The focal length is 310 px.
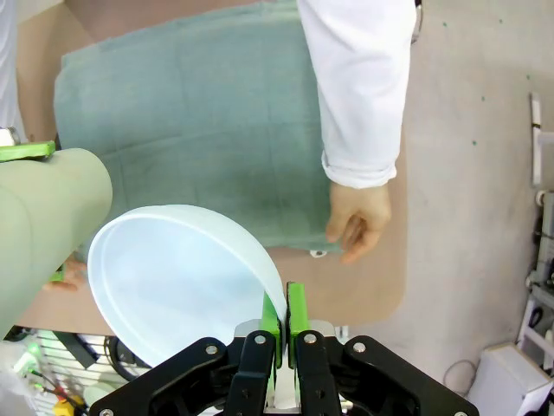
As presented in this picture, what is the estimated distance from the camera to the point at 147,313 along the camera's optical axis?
0.17m

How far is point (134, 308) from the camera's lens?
165 millimetres

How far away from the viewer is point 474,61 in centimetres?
123.2

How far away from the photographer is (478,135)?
4.293 ft

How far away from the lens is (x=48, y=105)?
0.40m

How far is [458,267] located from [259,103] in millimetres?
1482

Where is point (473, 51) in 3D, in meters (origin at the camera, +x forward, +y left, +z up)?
(1.220, -0.985, 0.818)

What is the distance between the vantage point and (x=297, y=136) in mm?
410

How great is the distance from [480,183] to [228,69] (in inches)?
57.38

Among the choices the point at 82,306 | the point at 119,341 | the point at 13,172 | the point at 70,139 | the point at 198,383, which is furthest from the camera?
the point at 119,341

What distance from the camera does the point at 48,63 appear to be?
1.248ft

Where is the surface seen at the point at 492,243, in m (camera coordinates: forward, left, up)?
(1.418, -1.155, -0.158)

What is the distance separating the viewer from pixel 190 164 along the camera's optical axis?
1.364 ft

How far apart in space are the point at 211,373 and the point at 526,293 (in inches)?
84.81

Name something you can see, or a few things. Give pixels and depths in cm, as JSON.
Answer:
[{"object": "green mat", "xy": [199, 130], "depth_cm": 40.7}]

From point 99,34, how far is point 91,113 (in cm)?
13.1

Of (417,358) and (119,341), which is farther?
(417,358)

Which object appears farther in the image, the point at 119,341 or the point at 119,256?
the point at 119,341
